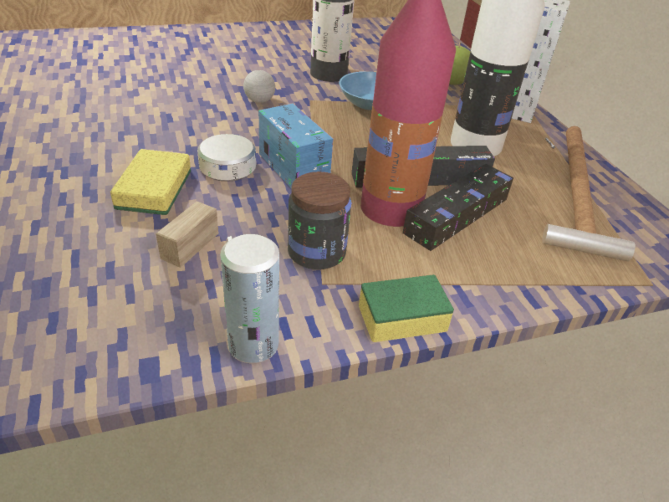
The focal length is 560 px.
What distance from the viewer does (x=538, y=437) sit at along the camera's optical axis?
1.490 metres

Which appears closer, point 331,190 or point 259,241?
point 259,241

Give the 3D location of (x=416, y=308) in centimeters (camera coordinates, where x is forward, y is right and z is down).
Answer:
(60.4, 8.8, 6.2)

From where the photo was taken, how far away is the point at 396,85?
25.31 inches

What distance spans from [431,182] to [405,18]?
0.930 ft

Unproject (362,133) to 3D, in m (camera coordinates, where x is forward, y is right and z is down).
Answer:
(0.959, 0.048, -0.200)

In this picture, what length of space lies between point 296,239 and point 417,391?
103.3 centimetres

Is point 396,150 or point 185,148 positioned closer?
point 396,150

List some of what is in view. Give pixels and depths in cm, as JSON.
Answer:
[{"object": "box", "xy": [457, 207], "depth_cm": 74.2}, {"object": "ball", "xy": [259, 86], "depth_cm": 98.2}, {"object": "jar", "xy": [319, 220], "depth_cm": 63.4}, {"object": "hammer", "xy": [584, 212], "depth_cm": 78.1}]

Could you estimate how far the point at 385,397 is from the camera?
1.552 metres

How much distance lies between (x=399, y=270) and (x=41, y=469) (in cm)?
111.5

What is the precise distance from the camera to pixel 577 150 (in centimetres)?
91.3

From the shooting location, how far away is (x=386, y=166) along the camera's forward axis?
711 mm

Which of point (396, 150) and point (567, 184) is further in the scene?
point (567, 184)

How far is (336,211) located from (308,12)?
907 millimetres

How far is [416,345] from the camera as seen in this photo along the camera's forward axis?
2.011ft

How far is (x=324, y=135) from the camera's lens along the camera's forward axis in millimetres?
790

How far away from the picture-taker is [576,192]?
827mm
